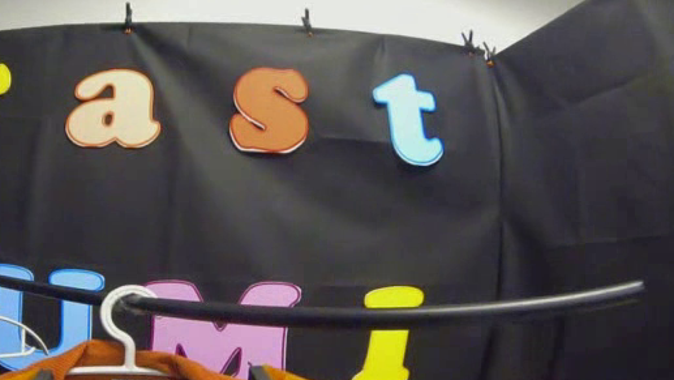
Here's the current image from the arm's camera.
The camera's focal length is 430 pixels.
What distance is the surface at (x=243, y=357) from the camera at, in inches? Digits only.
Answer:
31.8
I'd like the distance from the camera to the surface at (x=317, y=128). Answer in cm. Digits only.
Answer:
99.1
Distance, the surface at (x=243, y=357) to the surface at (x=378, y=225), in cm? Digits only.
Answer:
45.1
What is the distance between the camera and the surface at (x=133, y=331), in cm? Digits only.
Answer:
74.6
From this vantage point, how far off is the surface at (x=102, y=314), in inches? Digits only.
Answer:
12.3
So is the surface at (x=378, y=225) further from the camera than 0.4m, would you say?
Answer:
yes
